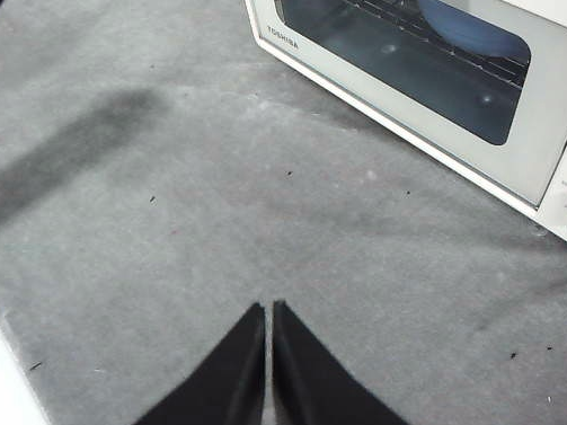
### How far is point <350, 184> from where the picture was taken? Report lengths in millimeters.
It's about 423 millimeters away.

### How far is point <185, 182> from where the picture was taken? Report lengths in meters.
0.449 meters from the camera.

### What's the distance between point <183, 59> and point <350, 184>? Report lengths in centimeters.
24.8 centimeters

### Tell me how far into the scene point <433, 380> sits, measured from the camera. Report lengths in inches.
It's roughly 13.1 inches from the lens.

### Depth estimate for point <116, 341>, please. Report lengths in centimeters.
37.6 centimeters, roughly.

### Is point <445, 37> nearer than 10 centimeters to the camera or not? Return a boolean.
False

